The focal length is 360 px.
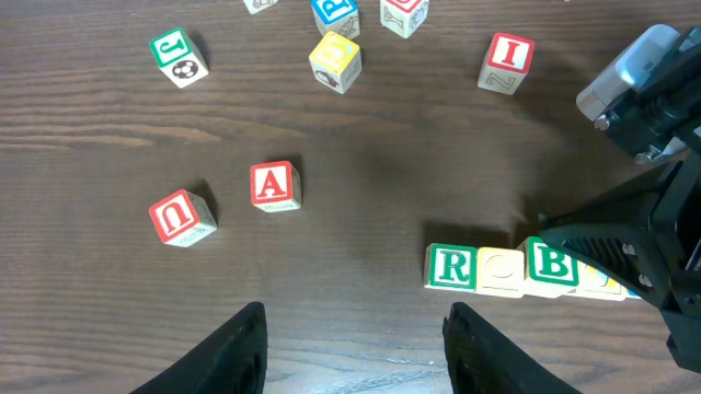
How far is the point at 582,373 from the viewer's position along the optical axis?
238mm

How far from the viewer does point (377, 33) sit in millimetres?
312

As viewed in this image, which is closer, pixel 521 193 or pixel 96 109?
pixel 521 193

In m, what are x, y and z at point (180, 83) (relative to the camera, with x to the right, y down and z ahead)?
(-0.151, -0.099, 0.309)

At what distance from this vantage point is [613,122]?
133mm

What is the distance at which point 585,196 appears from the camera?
265mm

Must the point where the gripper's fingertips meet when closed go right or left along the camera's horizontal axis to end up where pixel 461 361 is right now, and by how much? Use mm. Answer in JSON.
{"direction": "right", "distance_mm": 24}

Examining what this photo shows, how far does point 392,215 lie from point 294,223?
77 mm

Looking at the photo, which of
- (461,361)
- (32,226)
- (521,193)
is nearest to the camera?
(461,361)

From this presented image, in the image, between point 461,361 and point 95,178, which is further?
point 95,178

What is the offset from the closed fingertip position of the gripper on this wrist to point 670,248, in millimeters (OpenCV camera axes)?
(134, -12, 53)

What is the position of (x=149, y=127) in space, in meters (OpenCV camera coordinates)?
(-0.177, -0.061, 0.308)

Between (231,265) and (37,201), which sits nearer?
(231,265)

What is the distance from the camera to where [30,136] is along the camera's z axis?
0.316 meters

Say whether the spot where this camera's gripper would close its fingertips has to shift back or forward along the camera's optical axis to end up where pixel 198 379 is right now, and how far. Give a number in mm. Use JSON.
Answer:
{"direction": "back", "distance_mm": 34}

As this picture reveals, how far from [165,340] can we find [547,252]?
278 millimetres

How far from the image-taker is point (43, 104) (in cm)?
32.2

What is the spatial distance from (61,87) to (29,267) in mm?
164

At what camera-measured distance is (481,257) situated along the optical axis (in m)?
0.232

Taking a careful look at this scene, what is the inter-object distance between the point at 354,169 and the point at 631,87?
188mm

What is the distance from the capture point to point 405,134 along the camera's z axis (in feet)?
0.945

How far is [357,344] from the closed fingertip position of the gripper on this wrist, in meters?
0.175

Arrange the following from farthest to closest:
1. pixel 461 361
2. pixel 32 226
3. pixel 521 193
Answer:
pixel 32 226 → pixel 521 193 → pixel 461 361

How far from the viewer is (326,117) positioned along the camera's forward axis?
297 mm

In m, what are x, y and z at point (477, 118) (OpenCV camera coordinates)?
(0.100, -0.063, 0.286)

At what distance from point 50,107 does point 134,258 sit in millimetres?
170

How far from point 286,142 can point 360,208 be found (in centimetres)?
8.3
